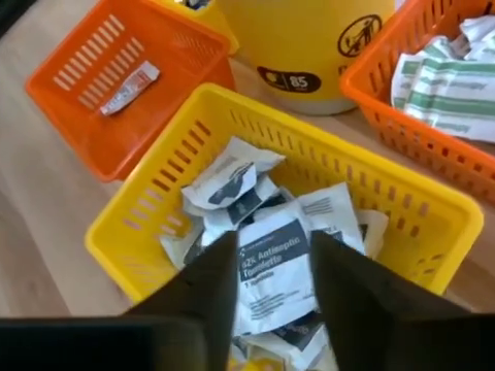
To get the orange basket near (131, 32) out of the picture by the longest sideways route, do I slide it left or right?
=> right
Measured horizontally, which side edge of the photo is a longer distance from the orange basket near (131, 32): left or right?
=> right
